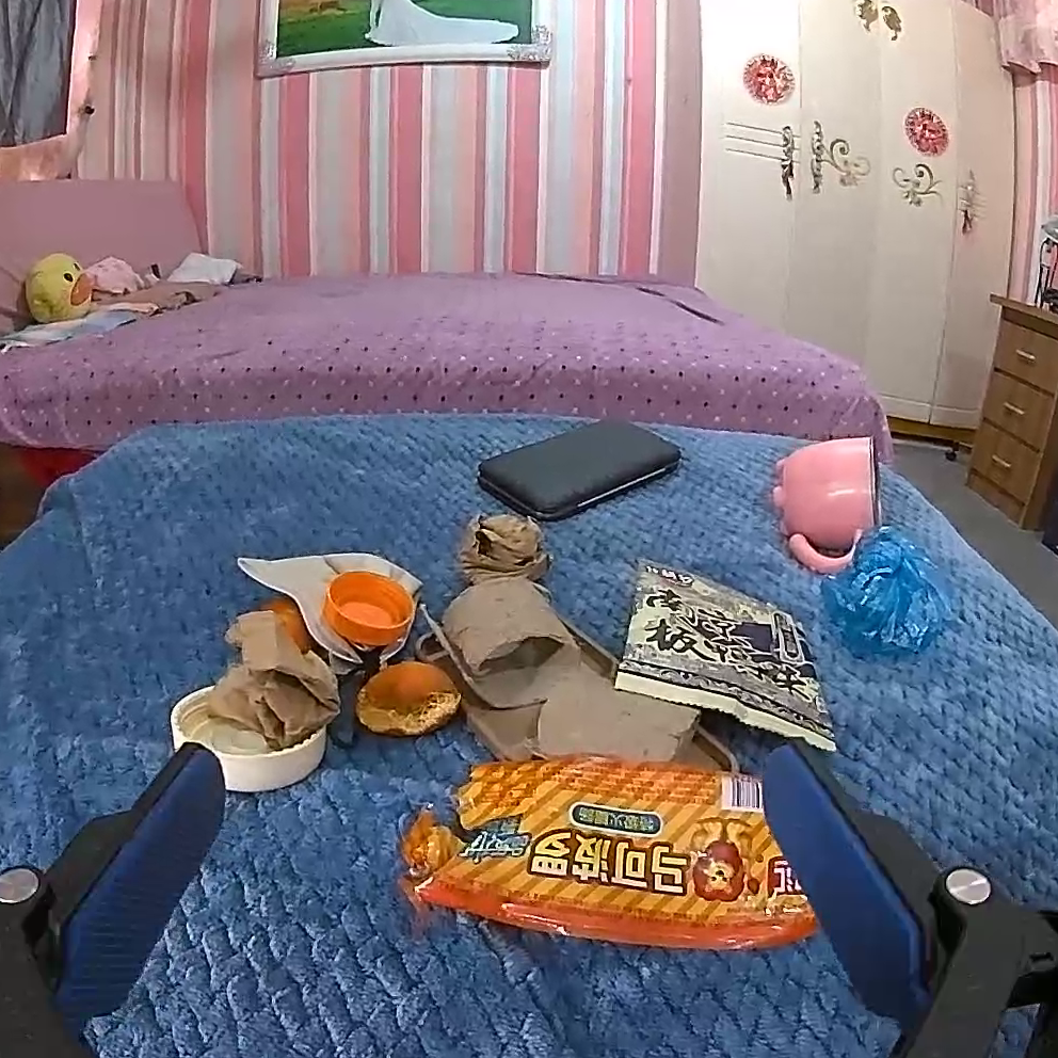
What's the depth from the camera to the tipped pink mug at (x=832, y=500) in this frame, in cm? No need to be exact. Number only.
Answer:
38
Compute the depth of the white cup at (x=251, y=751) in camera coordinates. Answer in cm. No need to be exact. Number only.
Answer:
23
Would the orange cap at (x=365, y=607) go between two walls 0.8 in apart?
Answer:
No
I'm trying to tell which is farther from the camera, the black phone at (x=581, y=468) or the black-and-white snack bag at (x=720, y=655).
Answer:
black phone
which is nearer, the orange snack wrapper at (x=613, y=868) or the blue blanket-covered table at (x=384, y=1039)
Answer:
blue blanket-covered table
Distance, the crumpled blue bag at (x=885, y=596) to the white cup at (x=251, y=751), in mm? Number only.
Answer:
308
